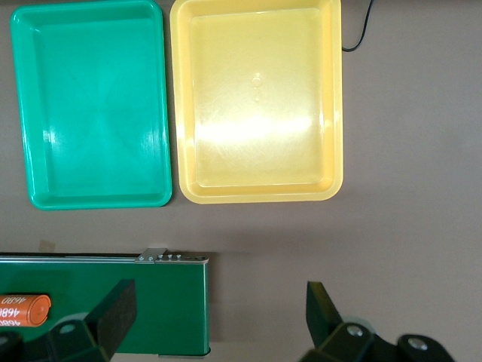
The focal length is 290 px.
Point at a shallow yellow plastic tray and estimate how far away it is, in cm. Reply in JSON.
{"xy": [257, 63], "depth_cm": 47.9}
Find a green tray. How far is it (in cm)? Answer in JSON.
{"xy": [89, 58], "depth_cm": 49.4}
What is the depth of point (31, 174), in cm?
49.7
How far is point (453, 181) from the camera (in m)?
0.479
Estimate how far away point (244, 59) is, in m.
0.480
